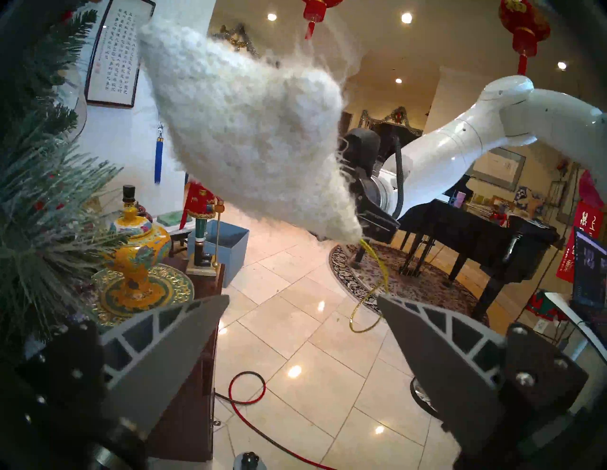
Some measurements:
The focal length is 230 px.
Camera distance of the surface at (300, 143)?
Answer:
Depth: 0.07 m.
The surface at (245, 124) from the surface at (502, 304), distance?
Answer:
I'd say 3.38 m.
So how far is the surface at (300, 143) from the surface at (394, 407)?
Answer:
approx 1.45 m
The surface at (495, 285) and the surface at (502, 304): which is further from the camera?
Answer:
I think the surface at (502, 304).
